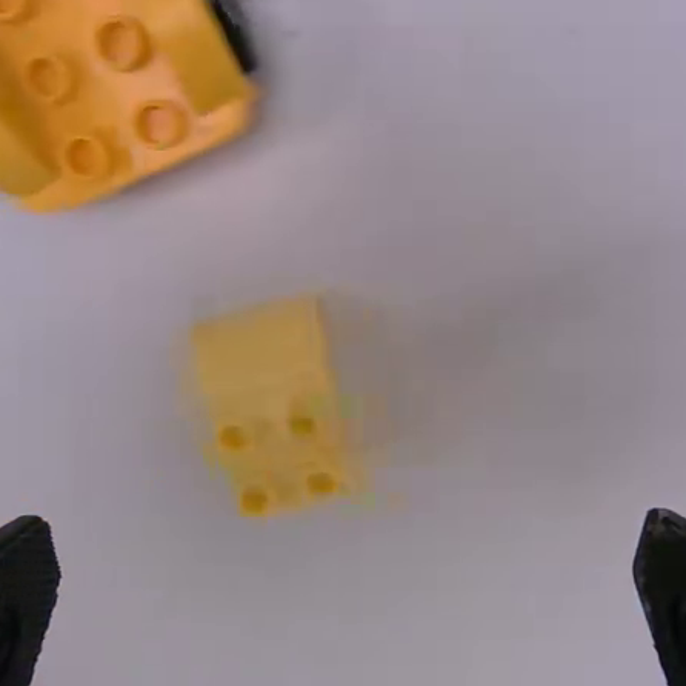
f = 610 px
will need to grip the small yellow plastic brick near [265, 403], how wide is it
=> Approximately 3.1 centimetres.
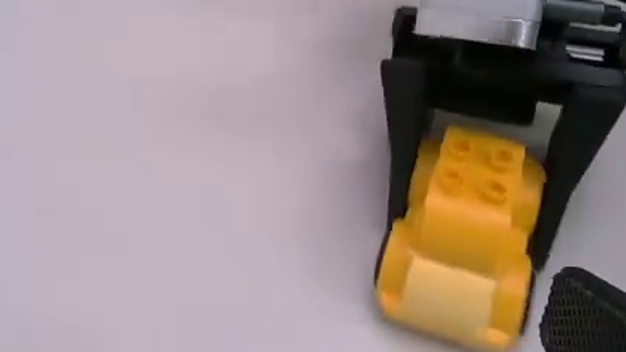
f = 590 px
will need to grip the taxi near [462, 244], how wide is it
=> Approximately 5.1 centimetres.
